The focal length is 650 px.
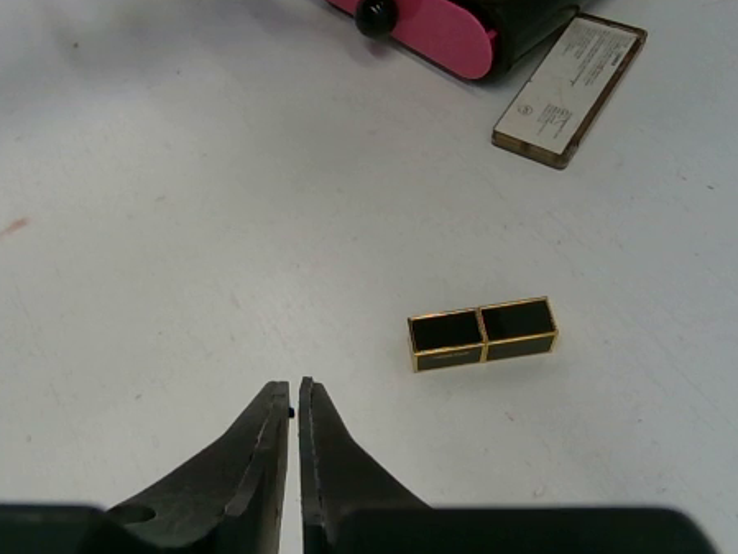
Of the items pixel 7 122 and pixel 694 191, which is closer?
pixel 694 191

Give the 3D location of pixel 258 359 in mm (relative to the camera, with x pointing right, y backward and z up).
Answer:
(-63, -360, -47)

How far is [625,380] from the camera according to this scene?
33.7 centimetres

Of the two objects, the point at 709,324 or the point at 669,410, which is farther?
the point at 709,324

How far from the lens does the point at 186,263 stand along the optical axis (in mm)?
401

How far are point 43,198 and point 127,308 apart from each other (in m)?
0.125

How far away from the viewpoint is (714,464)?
311 mm

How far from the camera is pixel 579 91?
17.30 inches

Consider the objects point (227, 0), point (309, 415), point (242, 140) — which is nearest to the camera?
point (309, 415)

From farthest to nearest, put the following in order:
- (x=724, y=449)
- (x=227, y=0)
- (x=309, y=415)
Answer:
(x=227, y=0) → (x=724, y=449) → (x=309, y=415)

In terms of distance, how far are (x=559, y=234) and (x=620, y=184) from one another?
0.174 feet

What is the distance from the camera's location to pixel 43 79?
514 mm

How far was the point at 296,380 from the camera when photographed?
351 millimetres

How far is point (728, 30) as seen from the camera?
471 millimetres

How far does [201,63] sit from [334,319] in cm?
25.9

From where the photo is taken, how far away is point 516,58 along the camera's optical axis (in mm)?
437

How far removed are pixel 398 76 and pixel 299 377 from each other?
0.242 meters

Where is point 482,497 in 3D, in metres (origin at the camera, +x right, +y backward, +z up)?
(0.055, -0.310, -0.107)

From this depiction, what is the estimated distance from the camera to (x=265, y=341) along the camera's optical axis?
14.42 inches

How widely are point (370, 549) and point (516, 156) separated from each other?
415mm

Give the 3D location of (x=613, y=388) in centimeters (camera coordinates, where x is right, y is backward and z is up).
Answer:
(12.5, -33.6, -5.8)

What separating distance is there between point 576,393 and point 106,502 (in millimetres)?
251

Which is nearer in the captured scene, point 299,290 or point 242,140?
point 299,290
